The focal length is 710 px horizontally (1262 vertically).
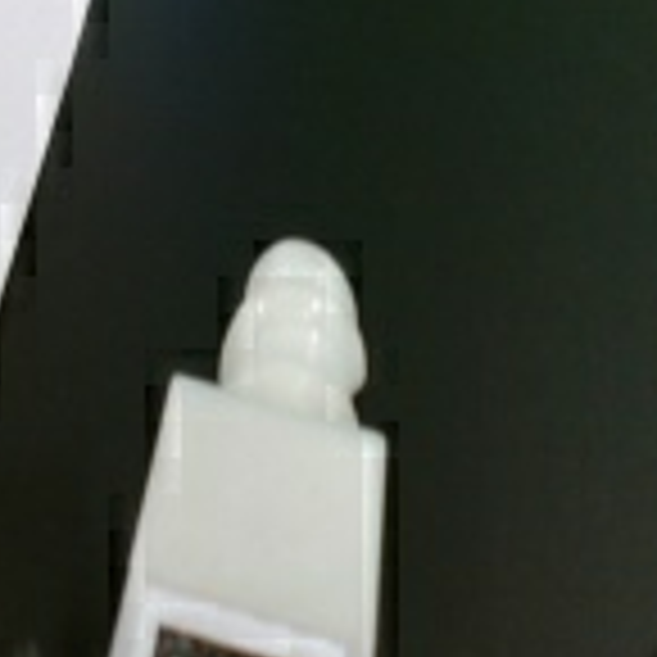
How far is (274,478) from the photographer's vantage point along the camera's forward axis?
95 millimetres

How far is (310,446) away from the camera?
0.098 metres

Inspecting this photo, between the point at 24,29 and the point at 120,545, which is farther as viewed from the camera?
the point at 24,29

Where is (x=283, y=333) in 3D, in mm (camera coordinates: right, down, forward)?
(-7, 0, 111)

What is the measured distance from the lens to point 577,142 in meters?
0.178

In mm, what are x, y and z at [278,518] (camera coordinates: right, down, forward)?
(-7, 14, 93)

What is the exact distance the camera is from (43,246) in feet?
0.485

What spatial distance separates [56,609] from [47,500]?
1.3 cm

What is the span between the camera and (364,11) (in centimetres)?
19.5

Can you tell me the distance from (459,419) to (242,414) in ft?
0.181

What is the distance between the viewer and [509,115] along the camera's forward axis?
18.1cm

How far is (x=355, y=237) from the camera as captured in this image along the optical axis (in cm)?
15.8

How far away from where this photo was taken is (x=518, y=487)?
0.440 ft

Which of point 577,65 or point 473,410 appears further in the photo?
point 577,65

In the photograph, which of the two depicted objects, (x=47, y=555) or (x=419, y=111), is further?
(x=419, y=111)

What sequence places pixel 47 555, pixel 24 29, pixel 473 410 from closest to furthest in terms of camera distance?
pixel 47 555 → pixel 473 410 → pixel 24 29

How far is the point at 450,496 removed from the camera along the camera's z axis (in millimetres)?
132

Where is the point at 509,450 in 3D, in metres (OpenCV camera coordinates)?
(0.034, 0.013, 0.137)

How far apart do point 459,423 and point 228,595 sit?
0.210 ft

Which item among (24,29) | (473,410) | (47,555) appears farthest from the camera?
(24,29)

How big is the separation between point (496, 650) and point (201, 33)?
115mm
